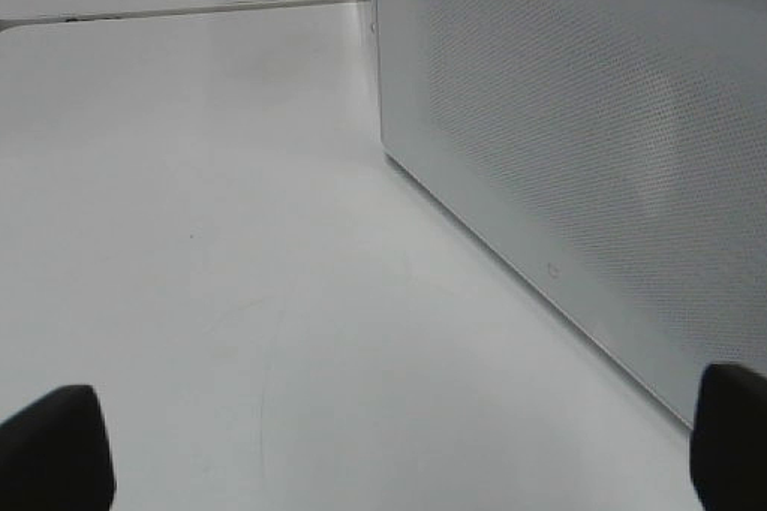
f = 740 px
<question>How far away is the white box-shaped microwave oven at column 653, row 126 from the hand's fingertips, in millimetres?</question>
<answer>243 millimetres, roughly.</answer>
